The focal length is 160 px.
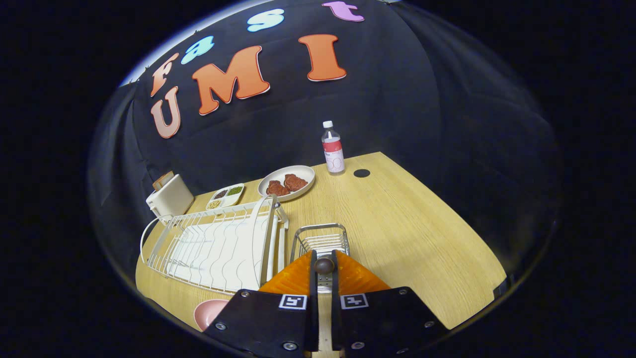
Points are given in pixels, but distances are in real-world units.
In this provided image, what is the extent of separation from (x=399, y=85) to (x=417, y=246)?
2.175 ft

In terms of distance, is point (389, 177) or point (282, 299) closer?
point (282, 299)

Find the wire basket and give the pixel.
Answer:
(320, 242)

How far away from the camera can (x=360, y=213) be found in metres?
0.341

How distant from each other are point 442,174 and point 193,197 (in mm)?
1235

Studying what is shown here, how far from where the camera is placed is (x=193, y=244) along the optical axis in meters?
0.310

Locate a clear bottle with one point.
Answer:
(333, 149)

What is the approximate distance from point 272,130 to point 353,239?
1.741 feet

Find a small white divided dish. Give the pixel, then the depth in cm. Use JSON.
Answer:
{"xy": [226, 196], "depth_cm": 51.4}

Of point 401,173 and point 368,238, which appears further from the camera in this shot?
point 401,173

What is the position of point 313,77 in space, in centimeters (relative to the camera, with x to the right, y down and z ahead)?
(-3.5, -45.2, 47.2)

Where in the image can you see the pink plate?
(211, 312)

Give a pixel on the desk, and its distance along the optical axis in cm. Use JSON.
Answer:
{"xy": [407, 233], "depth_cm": 25.9}

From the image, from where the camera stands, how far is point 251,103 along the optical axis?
0.506 metres

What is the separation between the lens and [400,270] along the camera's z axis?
0.653 ft

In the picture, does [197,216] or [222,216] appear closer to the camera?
[197,216]

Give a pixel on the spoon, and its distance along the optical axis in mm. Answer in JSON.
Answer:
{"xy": [324, 265], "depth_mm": 104}

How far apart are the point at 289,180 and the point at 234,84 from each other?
502 millimetres

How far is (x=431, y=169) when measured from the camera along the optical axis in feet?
2.331

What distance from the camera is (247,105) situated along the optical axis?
51.0 cm

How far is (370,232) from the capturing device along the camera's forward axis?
0.286 meters

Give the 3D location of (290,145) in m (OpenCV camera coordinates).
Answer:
(-0.128, -0.180, 0.623)

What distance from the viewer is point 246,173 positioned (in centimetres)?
67.3
